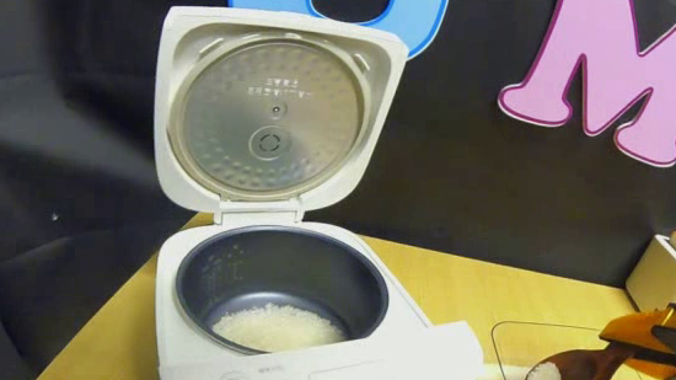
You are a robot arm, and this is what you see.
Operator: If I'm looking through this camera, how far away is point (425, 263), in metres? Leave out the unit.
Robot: 0.701
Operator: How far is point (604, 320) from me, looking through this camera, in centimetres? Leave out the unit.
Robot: 60.1
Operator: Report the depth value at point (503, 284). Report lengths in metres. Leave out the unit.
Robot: 0.677
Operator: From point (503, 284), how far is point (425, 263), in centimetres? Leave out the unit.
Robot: 15.9
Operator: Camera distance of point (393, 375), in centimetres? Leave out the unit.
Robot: 21.7
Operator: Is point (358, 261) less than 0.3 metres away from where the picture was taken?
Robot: nope
